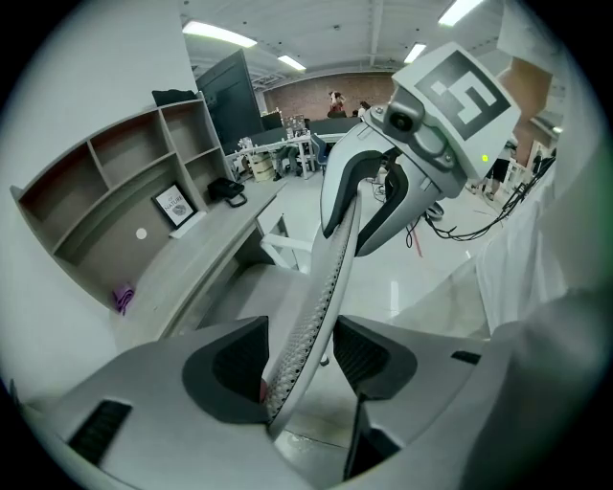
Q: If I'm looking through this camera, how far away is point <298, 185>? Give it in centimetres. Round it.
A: 256 centimetres
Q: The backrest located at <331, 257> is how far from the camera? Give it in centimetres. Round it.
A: 11 centimetres
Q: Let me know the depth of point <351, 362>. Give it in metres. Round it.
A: 0.07 metres
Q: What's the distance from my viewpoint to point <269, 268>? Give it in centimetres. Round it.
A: 74 centimetres
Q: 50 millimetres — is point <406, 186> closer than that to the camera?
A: no
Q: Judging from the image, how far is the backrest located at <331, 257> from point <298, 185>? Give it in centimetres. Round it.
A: 270 centimetres
